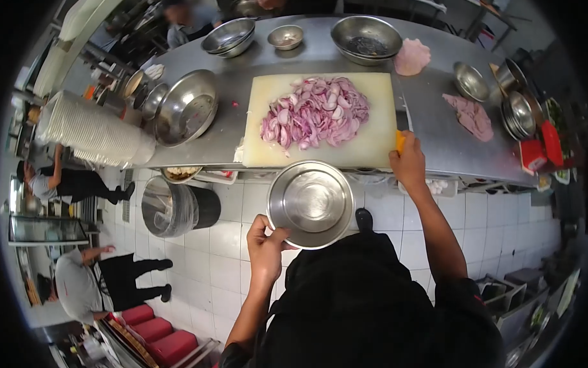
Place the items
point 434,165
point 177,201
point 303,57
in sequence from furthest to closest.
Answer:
point 177,201 → point 303,57 → point 434,165

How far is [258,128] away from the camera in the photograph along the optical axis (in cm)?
54.2

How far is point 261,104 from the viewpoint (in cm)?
54.7

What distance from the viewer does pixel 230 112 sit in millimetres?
615

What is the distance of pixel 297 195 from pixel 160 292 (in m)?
1.92

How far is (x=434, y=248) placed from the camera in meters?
0.31

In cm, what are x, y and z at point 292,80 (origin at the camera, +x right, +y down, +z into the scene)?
(-0.6, -31.6, 54.5)

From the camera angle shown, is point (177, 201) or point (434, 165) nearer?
point (434, 165)

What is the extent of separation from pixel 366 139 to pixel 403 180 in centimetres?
15.5

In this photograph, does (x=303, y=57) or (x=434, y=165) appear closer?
(x=434, y=165)

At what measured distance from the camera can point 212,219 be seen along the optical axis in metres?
1.53

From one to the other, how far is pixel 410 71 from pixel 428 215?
0.49 m

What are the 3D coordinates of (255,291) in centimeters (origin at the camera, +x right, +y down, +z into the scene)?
(-6.5, 18.1, 29.4)

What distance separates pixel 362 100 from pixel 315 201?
0.30 meters

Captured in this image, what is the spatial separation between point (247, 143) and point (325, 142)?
0.22 meters

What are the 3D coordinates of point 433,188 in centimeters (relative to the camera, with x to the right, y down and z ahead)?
(86.4, 2.4, 99.5)

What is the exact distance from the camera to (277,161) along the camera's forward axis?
0.52m

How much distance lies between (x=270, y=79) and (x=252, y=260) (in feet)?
1.70

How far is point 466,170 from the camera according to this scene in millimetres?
458

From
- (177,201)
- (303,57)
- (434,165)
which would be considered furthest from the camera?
(177,201)

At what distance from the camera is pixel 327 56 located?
1.876ft

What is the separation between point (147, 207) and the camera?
1073mm

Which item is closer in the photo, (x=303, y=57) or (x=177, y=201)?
(x=303, y=57)
